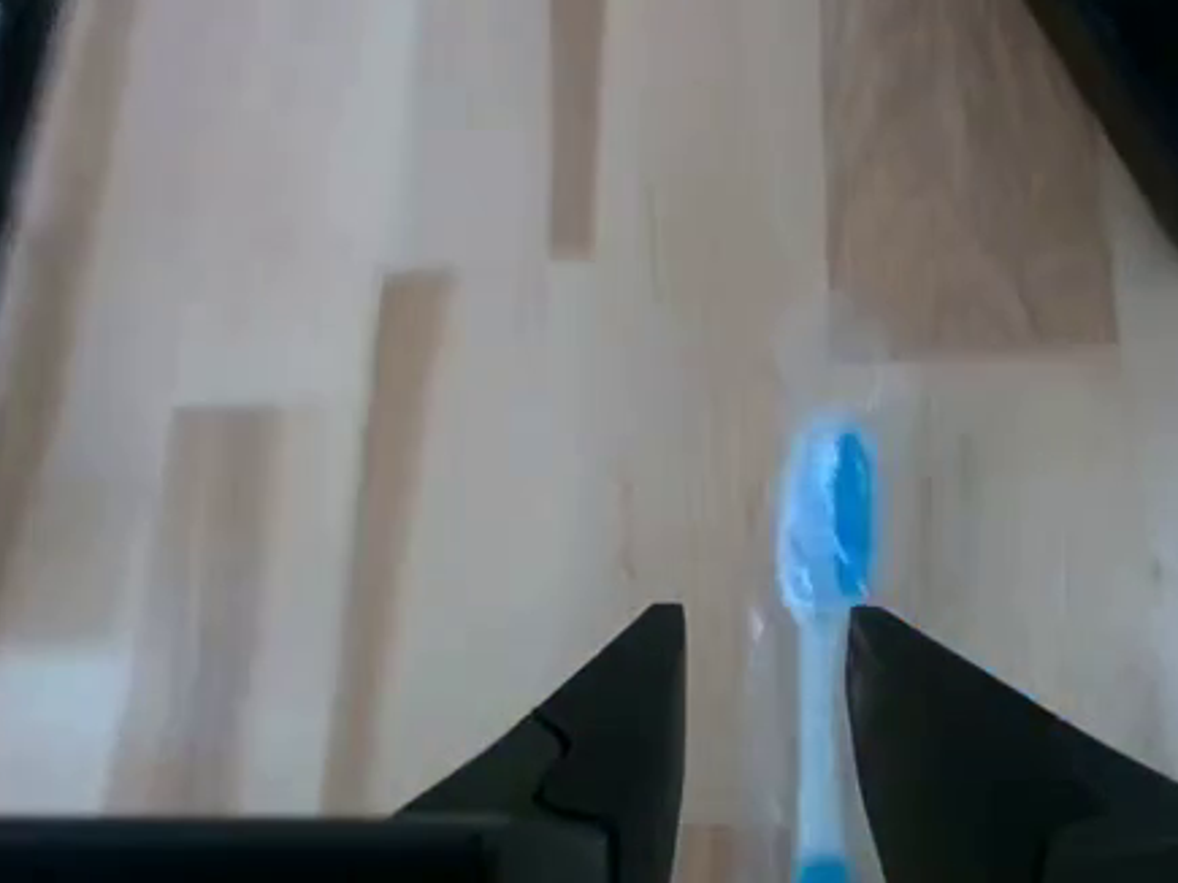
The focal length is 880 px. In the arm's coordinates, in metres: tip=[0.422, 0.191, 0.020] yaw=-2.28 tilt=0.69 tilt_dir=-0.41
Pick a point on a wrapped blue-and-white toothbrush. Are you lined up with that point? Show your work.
Wrapped blue-and-white toothbrush: at (827, 545)
Where the gripper would land if it went straight down: (793, 662)
Error right in the picture ≈ 0.006 m
Error up in the picture ≈ 0.018 m
Picture right, in the arm's axes = (cos(yaw), sin(yaw)) = (cos(-2.28), sin(-2.28)) = (-0.651, -0.759)
Picture up, in the arm's axes = (-sin(yaw), cos(yaw)) = (0.759, -0.651)
Move = error right · picture right + error up · picture up = 0.006 · (-0.651, -0.759) + 0.018 · (0.759, -0.651) = (0.010, -0.016) m
Target = tip + move = (0.422, 0.191) + (0.010, -0.016) = (0.432, 0.175) m
Distance to move = √(0.010² + (-0.016)²) = 0.019 m
Lined up (within 0.02 m)? 0.019 < 0.02, so yes
